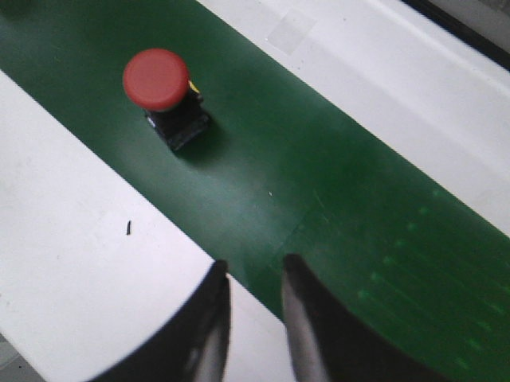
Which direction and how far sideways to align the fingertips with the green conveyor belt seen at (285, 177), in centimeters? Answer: right 2.0 centimeters
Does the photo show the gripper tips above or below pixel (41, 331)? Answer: above
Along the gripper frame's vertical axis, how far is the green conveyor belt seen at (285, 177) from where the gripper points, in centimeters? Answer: down 2.8 centimeters
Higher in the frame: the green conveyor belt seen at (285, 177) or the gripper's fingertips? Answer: the green conveyor belt seen at (285, 177)
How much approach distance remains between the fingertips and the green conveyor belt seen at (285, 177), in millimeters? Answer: 176 millimeters
